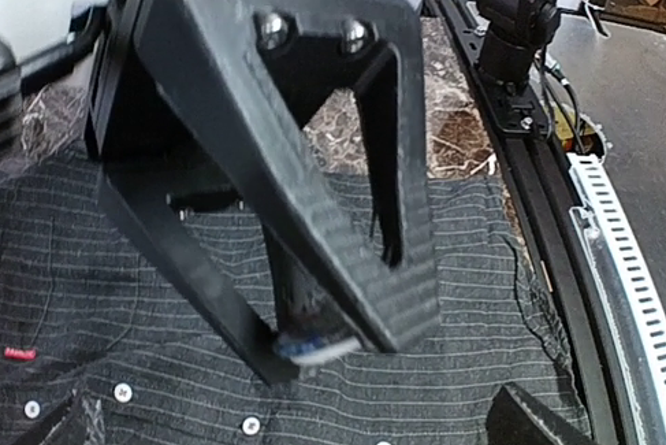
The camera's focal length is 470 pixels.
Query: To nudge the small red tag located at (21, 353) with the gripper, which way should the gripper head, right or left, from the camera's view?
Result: left
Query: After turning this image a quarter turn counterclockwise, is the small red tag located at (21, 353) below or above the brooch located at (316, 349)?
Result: below
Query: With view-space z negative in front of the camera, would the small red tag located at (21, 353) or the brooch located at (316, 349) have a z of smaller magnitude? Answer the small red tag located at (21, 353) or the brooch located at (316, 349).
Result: the brooch
